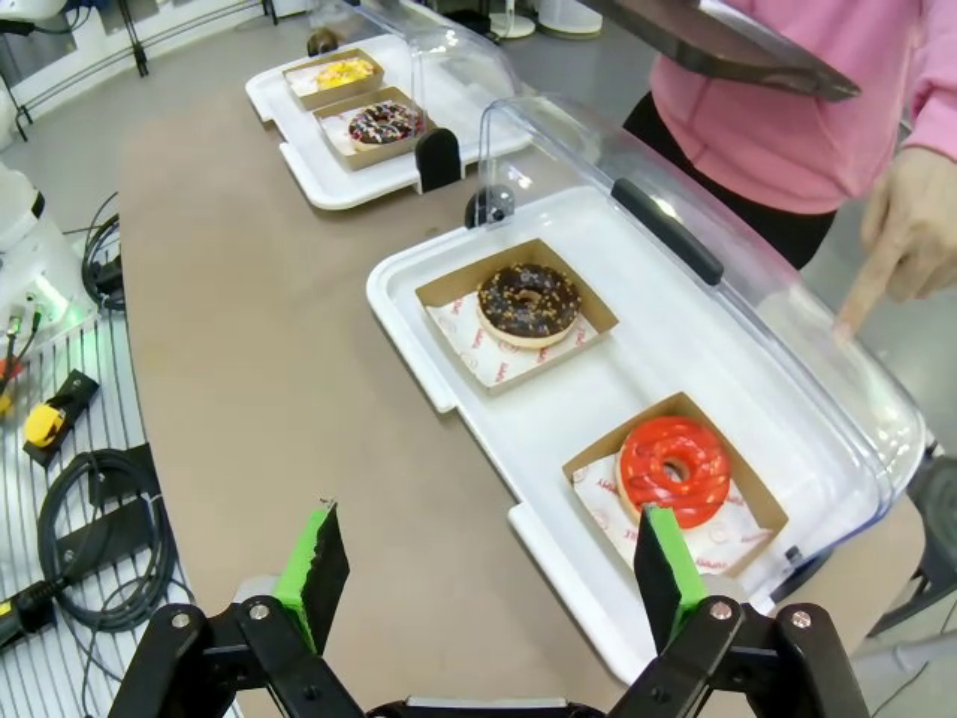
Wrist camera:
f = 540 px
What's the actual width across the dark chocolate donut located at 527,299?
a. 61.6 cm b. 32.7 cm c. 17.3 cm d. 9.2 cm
d
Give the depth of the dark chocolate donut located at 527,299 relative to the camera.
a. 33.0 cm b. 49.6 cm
b
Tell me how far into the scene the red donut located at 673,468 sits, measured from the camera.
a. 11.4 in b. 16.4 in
b
